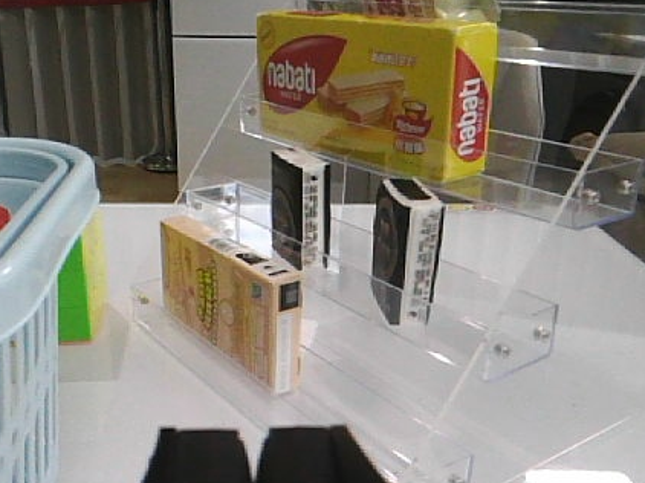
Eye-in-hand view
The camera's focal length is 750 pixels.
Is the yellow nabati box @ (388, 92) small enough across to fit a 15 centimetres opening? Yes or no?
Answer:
yes
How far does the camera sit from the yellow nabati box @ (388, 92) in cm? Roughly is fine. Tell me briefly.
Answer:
Close to 47 centimetres.
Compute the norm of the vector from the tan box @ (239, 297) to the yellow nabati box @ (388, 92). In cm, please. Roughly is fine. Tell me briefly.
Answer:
About 16 centimetres apart.
